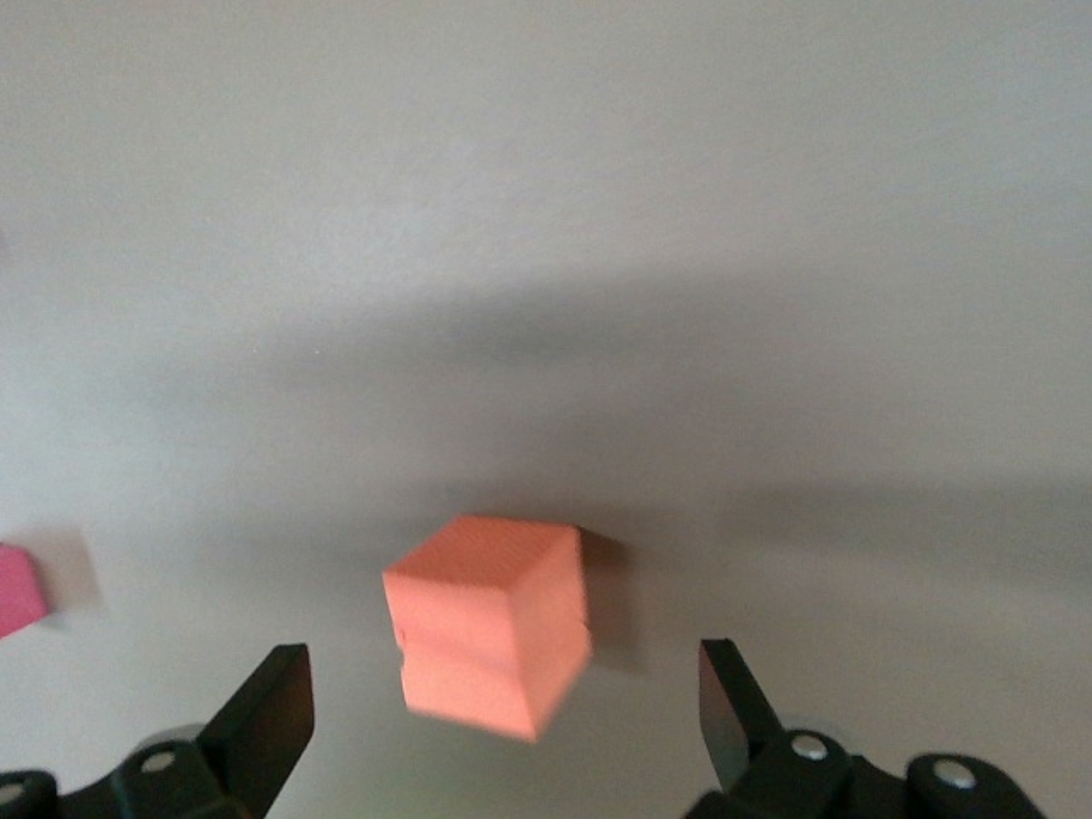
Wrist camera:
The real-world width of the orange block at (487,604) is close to 7.7 cm.
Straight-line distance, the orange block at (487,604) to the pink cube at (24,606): 41.9 cm.
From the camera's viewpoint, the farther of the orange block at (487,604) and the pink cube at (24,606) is the pink cube.
